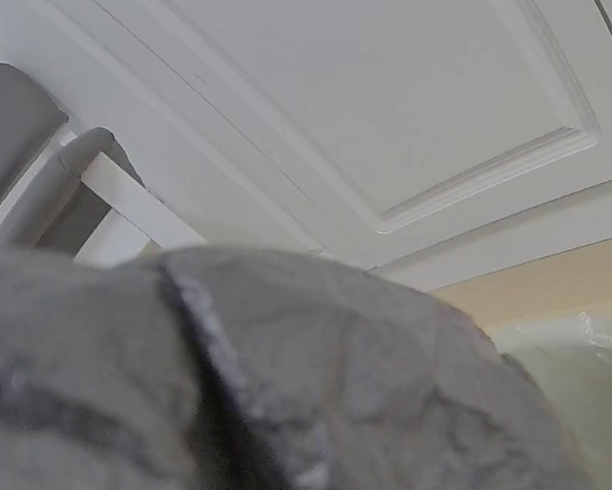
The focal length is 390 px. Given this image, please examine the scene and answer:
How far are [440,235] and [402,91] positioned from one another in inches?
7.60

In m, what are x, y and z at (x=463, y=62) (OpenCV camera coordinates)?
(0.139, -0.178, 0.352)

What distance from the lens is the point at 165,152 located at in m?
0.606

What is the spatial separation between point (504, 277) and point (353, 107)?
29.2 centimetres

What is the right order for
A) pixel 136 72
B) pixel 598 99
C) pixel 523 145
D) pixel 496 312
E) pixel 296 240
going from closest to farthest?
pixel 598 99
pixel 523 145
pixel 496 312
pixel 136 72
pixel 296 240

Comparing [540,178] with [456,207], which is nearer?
[540,178]

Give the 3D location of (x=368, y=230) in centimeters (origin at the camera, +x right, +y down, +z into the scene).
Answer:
(8.6, -2.2, 55.4)

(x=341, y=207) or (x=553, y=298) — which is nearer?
(x=553, y=298)

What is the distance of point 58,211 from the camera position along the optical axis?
266 millimetres

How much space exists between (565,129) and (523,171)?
0.066 m

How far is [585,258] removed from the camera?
0.406m

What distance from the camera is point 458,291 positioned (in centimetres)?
54.9

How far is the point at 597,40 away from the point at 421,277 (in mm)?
394

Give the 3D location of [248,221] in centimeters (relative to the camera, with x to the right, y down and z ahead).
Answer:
(-9.0, -3.8, 64.7)

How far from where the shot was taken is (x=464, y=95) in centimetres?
37.4

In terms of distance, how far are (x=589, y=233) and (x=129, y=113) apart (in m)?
0.635

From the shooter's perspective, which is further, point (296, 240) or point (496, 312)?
point (296, 240)

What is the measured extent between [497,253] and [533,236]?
0.057 m

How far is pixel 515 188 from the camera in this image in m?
0.410

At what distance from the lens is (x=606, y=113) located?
31.0 cm

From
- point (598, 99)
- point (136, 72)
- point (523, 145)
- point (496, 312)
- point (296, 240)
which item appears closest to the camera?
point (598, 99)

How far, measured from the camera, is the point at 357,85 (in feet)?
1.376

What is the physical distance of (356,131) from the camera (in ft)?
1.504
